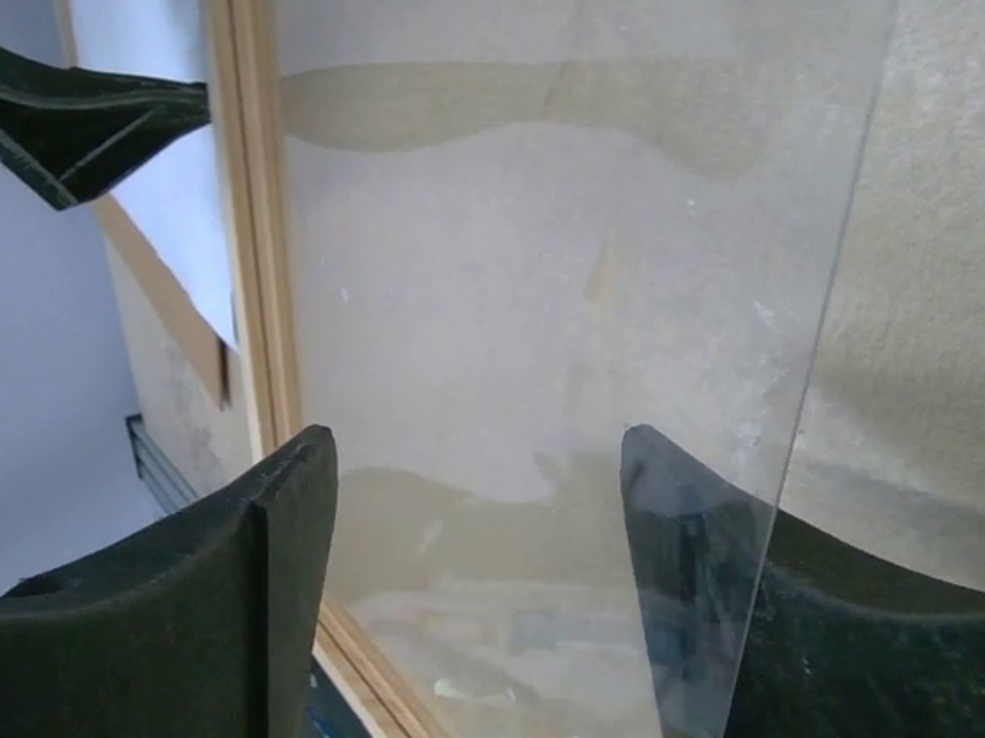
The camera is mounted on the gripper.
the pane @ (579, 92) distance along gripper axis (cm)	8
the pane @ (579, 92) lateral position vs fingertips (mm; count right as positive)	23
